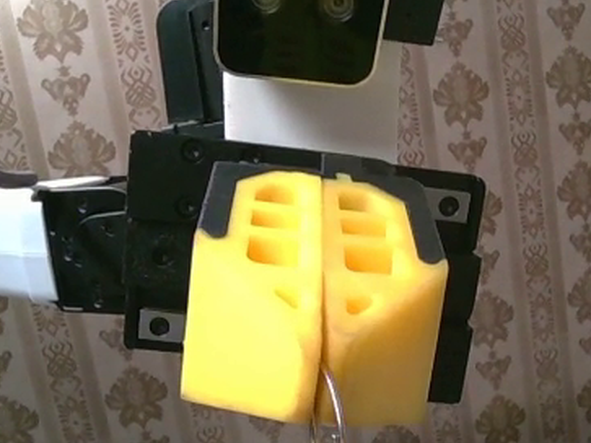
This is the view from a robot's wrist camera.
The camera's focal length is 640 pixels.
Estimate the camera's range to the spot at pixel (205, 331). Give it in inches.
4.5 inches.
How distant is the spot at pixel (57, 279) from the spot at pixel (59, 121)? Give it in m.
0.412 metres.
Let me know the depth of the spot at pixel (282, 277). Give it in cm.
11.4 centimetres.
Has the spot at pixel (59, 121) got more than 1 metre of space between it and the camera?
No.
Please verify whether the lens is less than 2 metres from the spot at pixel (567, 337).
Yes.
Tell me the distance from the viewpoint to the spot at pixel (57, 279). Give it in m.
0.298 metres.
